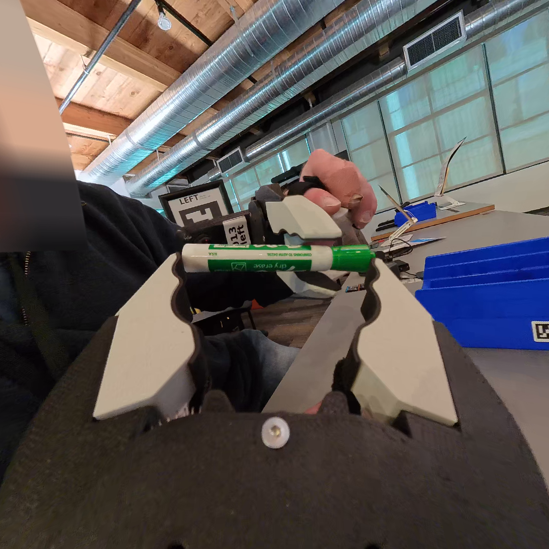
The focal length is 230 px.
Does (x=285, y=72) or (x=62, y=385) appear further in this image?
(x=285, y=72)

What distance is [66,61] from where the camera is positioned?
8.320 feet

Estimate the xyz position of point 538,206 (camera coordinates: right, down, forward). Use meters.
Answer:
(4.239, -1.096, 3.701)

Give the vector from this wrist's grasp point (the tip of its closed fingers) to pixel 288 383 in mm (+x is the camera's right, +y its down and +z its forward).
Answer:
(23, 203, 244)

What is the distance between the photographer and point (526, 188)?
3716mm

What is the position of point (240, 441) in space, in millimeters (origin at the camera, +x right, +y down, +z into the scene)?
(-7, 35, 48)

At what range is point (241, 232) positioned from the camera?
26.1cm

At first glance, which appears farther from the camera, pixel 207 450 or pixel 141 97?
pixel 141 97

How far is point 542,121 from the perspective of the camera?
351.2 cm

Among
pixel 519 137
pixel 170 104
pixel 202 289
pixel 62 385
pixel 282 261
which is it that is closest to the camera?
pixel 62 385

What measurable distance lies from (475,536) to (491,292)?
0.361 metres

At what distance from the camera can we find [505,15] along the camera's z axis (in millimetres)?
2900

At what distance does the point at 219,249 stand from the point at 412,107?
556.0 cm

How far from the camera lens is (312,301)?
309.8cm

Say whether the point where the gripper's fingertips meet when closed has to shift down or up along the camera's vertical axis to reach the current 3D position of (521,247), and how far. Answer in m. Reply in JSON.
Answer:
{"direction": "up", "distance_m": 0.035}

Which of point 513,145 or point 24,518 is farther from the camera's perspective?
point 513,145

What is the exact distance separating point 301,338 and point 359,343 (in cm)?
215.7

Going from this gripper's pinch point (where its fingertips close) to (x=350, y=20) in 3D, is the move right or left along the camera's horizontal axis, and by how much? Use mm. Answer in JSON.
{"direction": "right", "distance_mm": 812}

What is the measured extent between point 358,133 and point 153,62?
361.9 centimetres

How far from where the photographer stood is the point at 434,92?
12.947ft

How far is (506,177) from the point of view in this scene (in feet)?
12.416

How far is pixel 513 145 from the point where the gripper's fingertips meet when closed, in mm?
5638

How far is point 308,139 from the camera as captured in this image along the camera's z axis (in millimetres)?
4940

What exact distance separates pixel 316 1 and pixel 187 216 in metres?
2.628

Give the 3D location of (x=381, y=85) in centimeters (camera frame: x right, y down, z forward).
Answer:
(170.2, -300.2, 366.2)

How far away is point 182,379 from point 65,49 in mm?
3963

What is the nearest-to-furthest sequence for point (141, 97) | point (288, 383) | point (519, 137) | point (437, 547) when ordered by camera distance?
point (437, 547)
point (288, 383)
point (141, 97)
point (519, 137)
